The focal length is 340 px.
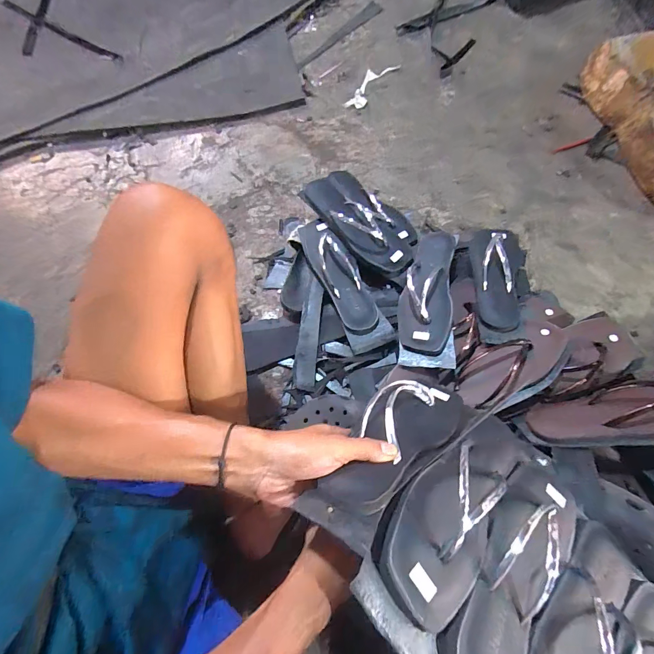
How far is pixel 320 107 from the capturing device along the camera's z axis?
815mm

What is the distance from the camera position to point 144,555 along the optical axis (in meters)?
0.303

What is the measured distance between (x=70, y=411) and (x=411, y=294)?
46.2cm

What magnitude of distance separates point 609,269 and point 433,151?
1.368 feet

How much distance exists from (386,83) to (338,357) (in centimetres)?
69.3

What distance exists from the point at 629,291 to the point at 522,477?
476 mm

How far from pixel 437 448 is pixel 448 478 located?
0.031 meters

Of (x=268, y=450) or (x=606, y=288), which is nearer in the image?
(x=268, y=450)

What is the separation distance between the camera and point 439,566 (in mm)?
283

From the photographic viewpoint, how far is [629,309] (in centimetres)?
61.1

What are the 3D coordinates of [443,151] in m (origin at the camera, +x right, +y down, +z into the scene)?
(0.251, -0.376, 0.741)

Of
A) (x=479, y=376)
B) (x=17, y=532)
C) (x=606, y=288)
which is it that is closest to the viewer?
(x=17, y=532)

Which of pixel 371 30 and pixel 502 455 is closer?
pixel 502 455

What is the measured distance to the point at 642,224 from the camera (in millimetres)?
661

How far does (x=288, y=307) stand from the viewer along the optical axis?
60.9 cm

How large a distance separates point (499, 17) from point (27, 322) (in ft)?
3.887

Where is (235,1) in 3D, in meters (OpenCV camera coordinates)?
(-0.243, -0.866, 0.930)

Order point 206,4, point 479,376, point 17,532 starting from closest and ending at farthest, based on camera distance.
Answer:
point 17,532, point 479,376, point 206,4

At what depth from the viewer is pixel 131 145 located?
0.765m

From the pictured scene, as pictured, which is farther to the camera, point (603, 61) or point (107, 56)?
point (107, 56)

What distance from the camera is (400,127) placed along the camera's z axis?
2.506ft

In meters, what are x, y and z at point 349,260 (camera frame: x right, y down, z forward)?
(0.042, -0.119, 0.620)

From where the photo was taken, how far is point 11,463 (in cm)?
23.9
